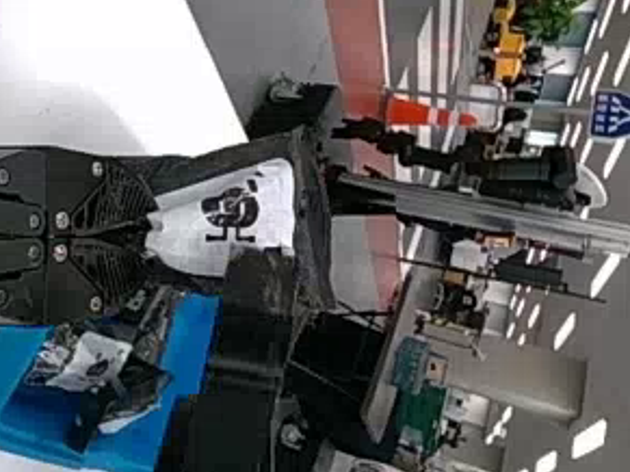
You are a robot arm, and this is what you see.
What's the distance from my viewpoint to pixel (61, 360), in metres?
roughly 0.362 m
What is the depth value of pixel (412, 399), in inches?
roughly 118.8 in
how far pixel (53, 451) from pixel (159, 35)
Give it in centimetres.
roughly 38.0 cm
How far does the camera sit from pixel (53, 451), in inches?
roughly 13.4 in
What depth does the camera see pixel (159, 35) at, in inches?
roughly 18.0 in
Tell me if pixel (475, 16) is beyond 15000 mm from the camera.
nope
